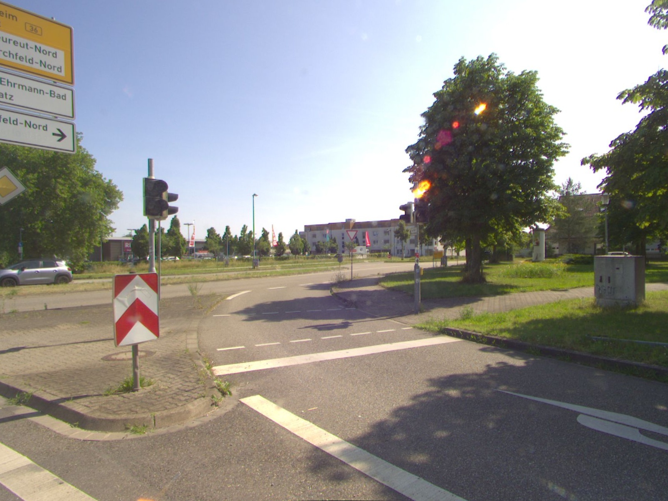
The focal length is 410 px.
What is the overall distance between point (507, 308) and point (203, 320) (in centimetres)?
831

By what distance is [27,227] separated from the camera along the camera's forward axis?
40.9m

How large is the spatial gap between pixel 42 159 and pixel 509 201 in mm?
42617

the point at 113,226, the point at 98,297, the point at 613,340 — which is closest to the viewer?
the point at 613,340

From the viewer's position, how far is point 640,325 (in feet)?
25.4

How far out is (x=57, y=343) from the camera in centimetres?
783

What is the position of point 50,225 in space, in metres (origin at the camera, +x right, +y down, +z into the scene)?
(-28.20, -2.37, 41.35)

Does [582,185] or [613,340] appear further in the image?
[582,185]

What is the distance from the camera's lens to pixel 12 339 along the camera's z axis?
8204 millimetres

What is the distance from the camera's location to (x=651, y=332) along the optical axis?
23.4ft

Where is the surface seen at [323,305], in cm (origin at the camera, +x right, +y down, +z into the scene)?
(-34, 184, 1422)

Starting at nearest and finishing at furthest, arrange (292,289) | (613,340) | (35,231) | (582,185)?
(613,340) → (292,289) → (35,231) → (582,185)

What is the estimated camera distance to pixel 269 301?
1563 centimetres

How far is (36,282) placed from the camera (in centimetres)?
2337

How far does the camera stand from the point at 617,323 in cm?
797

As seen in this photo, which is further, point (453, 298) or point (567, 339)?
point (453, 298)

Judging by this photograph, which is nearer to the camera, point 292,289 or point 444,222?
point 444,222

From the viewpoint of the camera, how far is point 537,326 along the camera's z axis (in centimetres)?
808

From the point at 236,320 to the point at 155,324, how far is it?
6127 mm

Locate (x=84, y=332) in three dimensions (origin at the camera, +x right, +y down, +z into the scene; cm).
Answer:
(-544, 172, 900)

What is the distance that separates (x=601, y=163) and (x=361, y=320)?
23.1 ft

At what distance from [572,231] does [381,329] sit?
192ft

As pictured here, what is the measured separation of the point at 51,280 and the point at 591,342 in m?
26.8
